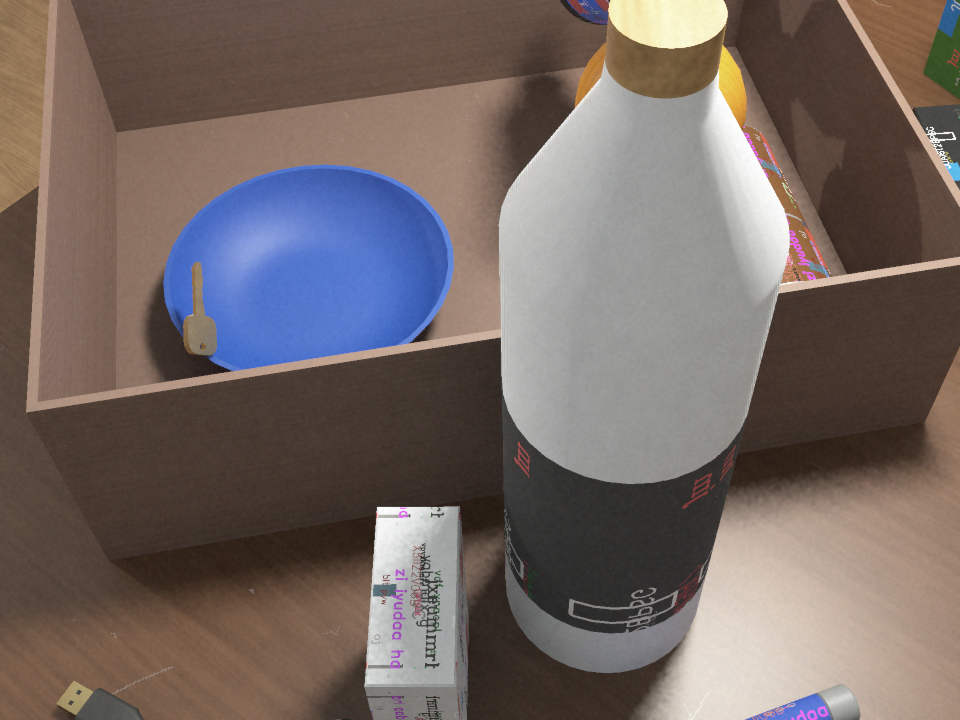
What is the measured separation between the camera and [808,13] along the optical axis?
65.8cm

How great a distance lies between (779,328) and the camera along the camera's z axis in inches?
20.52

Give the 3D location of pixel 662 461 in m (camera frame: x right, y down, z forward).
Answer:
(0.059, 0.033, 0.398)

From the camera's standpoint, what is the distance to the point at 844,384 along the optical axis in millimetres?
565

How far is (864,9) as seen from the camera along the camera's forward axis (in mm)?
805

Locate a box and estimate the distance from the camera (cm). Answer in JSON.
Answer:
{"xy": [418, 616], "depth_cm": 44.1}

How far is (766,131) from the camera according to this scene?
0.732m

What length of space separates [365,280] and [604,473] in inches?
11.39

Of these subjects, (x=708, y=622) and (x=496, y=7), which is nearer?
(x=708, y=622)

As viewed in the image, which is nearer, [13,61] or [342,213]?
[342,213]

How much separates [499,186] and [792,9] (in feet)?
0.623

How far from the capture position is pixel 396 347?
0.490 m

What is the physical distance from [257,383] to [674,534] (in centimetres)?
17.4

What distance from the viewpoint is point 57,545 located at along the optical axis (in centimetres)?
57.6

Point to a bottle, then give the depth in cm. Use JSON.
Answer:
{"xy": [631, 341], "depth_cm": 34.8}

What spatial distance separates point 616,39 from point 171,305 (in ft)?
1.207

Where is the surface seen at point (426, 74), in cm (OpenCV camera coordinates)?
(-3.3, -17.6, 75.4)

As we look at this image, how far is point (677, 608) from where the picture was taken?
49.9 centimetres

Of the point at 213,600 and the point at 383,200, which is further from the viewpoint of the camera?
the point at 383,200
